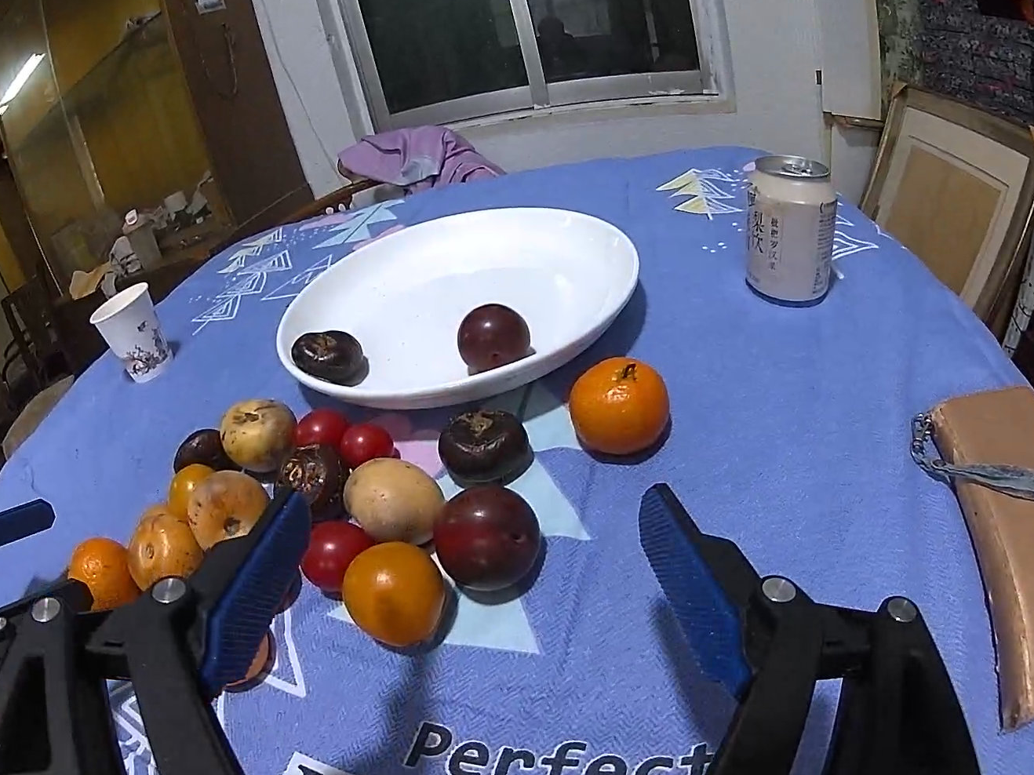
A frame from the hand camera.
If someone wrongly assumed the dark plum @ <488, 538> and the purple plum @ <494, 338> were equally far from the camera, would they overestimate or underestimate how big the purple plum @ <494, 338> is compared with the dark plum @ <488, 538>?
Underestimate
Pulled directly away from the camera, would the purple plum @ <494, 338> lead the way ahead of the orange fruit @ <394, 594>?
Yes
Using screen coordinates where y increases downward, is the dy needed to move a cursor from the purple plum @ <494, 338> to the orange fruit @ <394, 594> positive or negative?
Positive
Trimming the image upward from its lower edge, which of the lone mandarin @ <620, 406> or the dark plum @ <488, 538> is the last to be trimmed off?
The lone mandarin
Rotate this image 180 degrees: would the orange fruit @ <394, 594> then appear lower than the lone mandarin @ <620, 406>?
No
